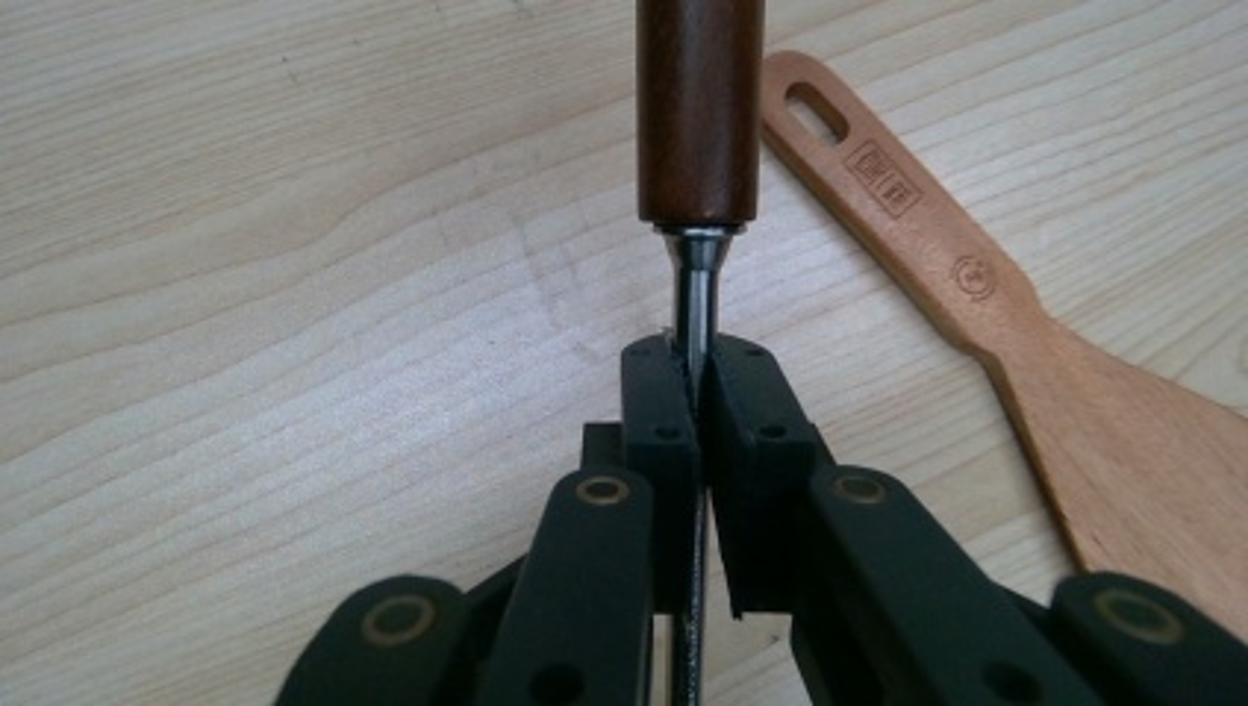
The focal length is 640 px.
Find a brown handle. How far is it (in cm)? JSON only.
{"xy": [699, 36], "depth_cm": 8.2}
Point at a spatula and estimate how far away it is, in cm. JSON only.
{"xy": [1137, 448], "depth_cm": 15.8}
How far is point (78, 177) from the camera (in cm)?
16.2
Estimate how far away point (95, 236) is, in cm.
16.0
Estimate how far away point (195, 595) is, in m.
0.15
